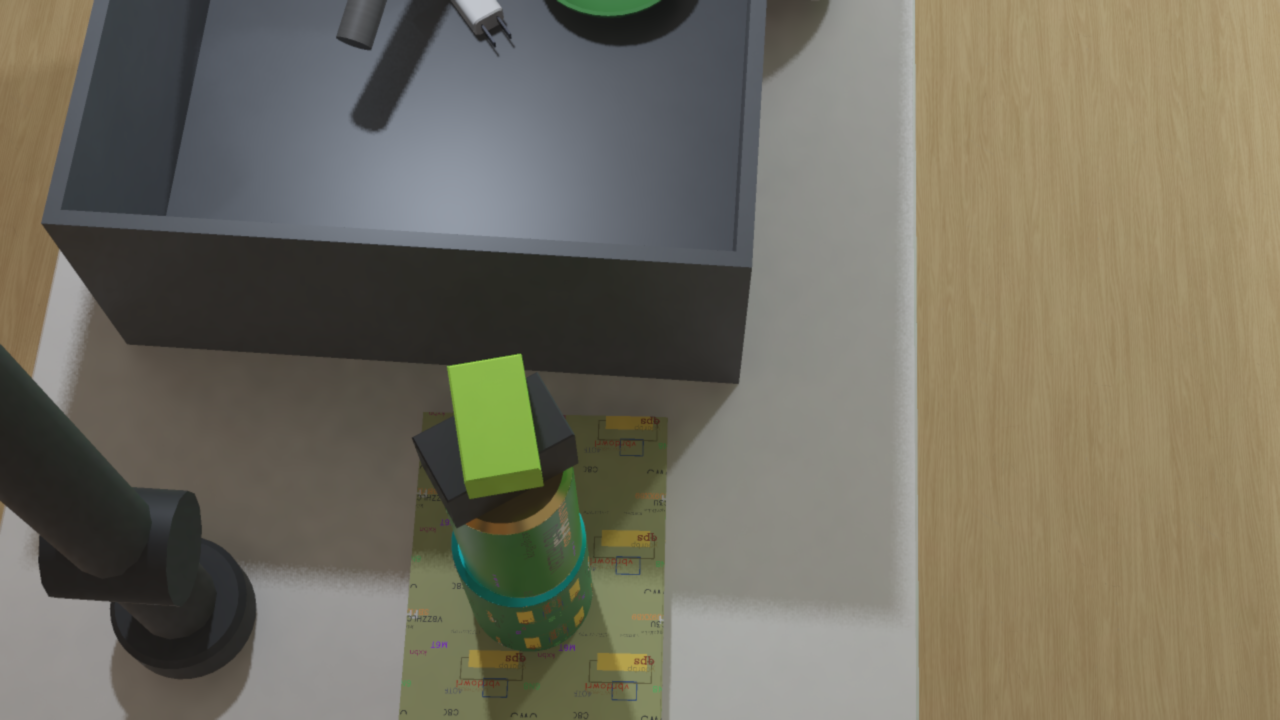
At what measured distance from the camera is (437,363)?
111.2 centimetres

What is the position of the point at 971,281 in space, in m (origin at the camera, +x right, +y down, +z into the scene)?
(0.391, -0.093, 2.025)

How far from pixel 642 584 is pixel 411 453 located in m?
0.173

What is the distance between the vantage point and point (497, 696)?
1.014m

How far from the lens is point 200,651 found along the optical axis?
3.299 feet

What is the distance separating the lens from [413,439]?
0.789 meters

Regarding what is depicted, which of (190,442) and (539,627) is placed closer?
(539,627)

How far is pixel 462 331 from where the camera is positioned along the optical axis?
1061 mm

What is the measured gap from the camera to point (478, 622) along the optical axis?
3.344 ft

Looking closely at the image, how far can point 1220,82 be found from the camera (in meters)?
2.128

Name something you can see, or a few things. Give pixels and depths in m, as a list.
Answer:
- block [494,426]: 0.766 m

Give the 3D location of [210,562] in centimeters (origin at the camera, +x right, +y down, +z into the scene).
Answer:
(-25.7, 12.1, 102.7)

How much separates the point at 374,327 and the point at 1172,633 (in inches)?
44.44

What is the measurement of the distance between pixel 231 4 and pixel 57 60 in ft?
3.421

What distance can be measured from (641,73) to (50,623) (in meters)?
0.531

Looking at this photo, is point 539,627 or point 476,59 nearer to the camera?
point 539,627

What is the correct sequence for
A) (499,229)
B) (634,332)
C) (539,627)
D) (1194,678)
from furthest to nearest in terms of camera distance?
(1194,678) > (499,229) > (634,332) > (539,627)

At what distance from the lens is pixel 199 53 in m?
1.206
